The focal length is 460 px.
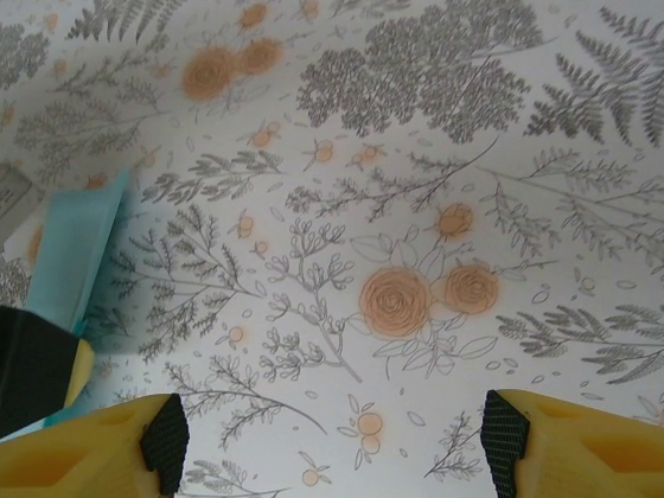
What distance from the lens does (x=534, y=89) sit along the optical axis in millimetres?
265

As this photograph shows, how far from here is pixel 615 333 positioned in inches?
8.76

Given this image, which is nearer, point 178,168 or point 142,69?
point 178,168

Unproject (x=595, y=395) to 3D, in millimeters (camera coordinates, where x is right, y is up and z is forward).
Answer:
(124, -69, 219)

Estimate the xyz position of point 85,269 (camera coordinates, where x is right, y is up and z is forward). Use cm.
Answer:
(-17.0, -1.4, 31.7)

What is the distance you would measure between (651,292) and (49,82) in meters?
0.462

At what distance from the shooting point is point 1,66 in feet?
1.363

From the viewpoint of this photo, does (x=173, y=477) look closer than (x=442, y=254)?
Yes

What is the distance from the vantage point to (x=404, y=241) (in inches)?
10.40

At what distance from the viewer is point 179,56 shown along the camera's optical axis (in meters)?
0.354

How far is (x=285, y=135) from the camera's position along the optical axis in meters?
0.306

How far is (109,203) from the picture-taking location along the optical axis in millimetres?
322

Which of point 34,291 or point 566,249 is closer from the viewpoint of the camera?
point 566,249

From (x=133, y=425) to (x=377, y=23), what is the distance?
30.2 centimetres

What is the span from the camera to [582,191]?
0.798 feet

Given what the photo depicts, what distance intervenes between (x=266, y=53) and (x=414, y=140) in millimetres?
133

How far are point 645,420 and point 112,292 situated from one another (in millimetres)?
314
